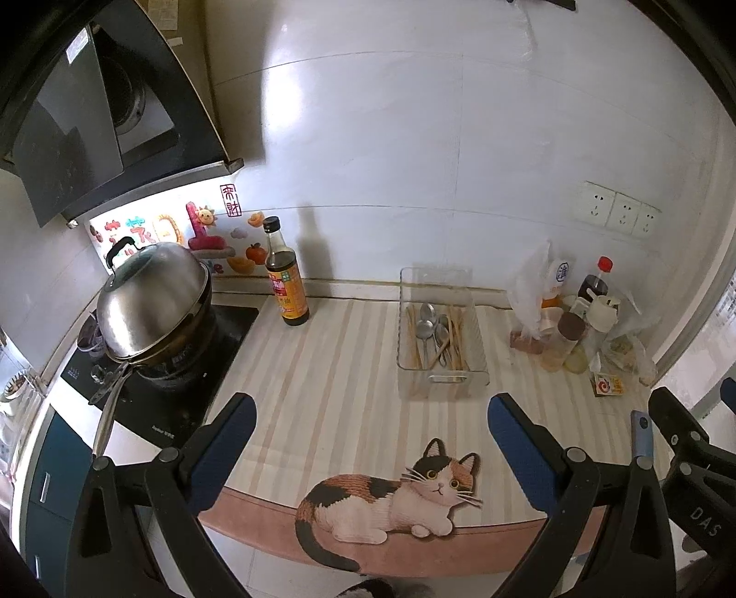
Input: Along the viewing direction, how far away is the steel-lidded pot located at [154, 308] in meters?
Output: 0.382 m
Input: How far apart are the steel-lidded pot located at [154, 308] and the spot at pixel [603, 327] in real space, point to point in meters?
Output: 0.790 m
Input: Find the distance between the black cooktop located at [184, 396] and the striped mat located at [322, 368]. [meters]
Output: 0.289 m
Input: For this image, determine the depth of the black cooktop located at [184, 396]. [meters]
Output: 0.448 m
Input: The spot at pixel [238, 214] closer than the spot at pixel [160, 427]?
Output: nope
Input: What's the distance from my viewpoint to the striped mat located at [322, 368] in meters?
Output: 0.511 m
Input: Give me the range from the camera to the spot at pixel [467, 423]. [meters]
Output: 0.419 m
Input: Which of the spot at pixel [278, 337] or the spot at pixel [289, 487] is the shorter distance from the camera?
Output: the spot at pixel [289, 487]
